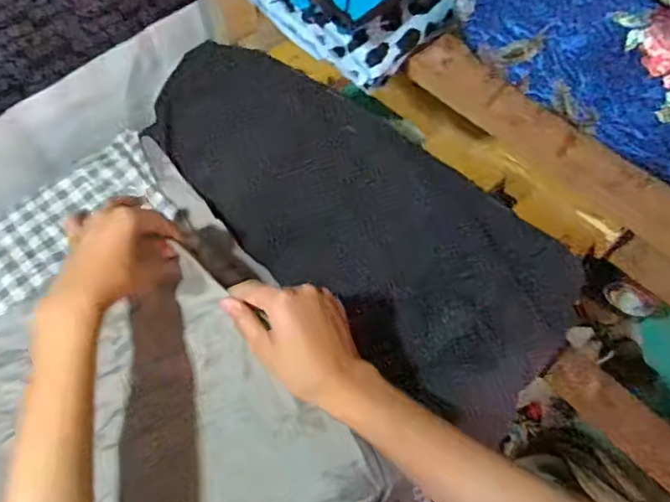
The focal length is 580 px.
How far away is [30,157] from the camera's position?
80.1 centimetres

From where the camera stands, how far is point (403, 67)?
1.402 feet

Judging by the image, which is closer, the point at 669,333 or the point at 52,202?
the point at 52,202

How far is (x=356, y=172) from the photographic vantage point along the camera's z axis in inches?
24.53

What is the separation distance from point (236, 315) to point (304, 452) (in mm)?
125

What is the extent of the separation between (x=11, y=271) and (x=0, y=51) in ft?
0.931

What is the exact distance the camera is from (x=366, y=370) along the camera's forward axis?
43.7 cm

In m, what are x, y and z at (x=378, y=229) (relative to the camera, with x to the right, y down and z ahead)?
(0.042, -0.023, 0.591)

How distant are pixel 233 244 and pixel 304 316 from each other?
0.616 ft

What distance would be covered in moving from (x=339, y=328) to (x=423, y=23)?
0.757 feet

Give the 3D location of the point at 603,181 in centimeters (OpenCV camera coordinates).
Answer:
(16.5, -4.4, 37.0)

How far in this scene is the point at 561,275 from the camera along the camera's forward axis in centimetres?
56.2

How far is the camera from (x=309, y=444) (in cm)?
48.0

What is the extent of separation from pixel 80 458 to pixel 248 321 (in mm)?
146

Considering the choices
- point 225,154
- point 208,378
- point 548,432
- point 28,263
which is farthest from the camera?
point 548,432

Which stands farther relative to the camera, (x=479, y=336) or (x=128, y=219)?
(x=479, y=336)

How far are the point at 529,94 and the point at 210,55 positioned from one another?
0.484 meters

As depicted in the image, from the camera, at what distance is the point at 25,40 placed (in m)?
0.664

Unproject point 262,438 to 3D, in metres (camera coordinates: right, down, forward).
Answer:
(-0.061, 0.152, 0.483)

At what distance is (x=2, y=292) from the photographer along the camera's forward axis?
55.0 cm

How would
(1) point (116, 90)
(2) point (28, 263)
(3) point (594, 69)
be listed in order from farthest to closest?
1. (1) point (116, 90)
2. (2) point (28, 263)
3. (3) point (594, 69)

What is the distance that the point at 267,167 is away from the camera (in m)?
0.643

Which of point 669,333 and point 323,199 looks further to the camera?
point 669,333
